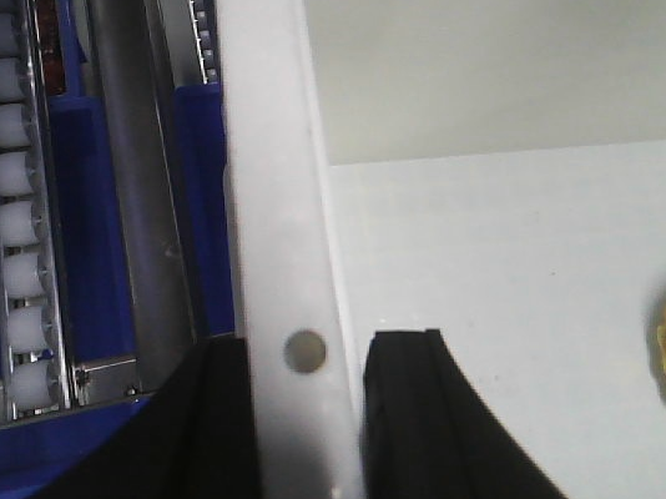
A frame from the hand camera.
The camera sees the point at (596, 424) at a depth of 0.32 meters.
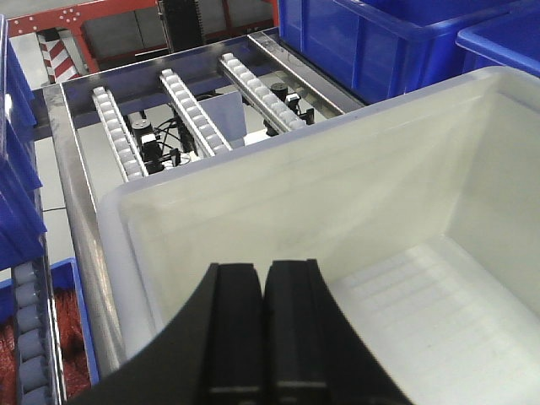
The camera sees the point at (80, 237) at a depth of 0.55 meters.
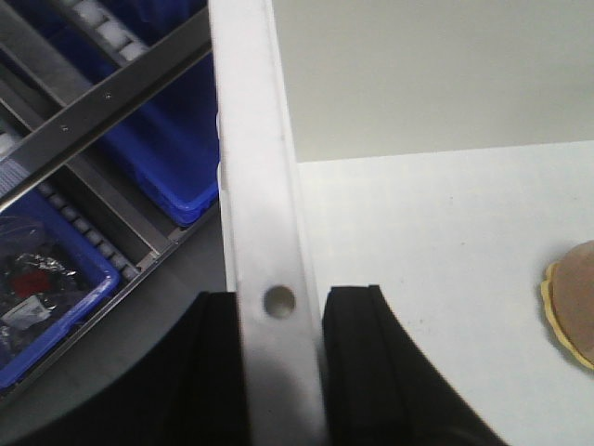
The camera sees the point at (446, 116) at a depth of 0.31 meters.
